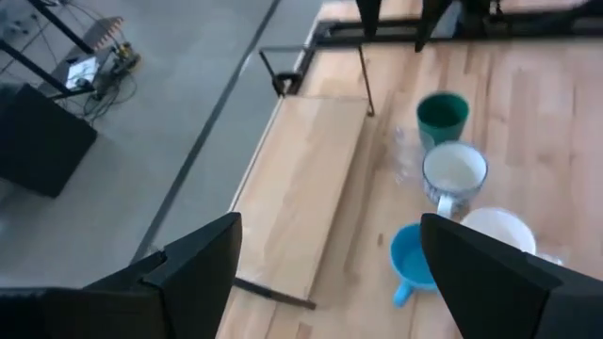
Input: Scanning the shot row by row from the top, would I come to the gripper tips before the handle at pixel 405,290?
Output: yes
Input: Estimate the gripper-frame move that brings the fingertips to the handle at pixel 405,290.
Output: right 0.120 m, then down 0.221 m, then forward 0.220 m
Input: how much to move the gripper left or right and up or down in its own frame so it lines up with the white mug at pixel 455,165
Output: right 0.208 m, then down 0.085 m
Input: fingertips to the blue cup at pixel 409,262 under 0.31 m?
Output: no
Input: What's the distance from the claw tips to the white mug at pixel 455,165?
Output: 0.393 m
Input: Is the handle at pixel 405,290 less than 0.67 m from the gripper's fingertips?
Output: yes
